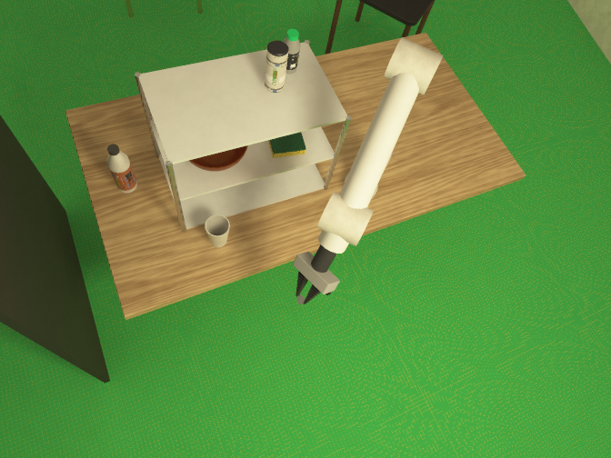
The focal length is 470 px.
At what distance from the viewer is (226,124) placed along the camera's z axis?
1180mm

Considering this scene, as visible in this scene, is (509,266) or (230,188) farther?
(509,266)

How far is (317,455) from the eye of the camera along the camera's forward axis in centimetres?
176.3

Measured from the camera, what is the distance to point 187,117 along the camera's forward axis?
3.853 feet

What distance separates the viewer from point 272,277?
2053 mm

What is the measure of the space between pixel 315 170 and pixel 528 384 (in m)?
1.333

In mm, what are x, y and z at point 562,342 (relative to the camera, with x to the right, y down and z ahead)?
(1165, 514, 2099)

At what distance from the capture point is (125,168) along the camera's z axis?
4.450 feet

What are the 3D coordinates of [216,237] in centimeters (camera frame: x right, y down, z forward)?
(-25.4, 2.4, 133.6)

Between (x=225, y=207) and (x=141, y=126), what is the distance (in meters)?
0.422

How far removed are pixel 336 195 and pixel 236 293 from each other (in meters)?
1.122

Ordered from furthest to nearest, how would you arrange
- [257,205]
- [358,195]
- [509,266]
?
[509,266] → [257,205] → [358,195]

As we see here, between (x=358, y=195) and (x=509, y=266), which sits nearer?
(x=358, y=195)

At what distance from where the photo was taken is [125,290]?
132.8 centimetres

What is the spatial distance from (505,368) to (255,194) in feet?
4.437

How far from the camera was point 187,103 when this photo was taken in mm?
1194

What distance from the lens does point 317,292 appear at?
3.535ft

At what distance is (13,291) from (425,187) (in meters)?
1.248

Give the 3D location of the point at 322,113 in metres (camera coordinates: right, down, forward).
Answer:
(0.044, -0.308, 1.239)

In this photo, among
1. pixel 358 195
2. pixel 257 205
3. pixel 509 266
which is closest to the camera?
pixel 358 195

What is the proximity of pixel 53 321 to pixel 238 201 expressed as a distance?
2.050ft

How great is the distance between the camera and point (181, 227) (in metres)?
1.402
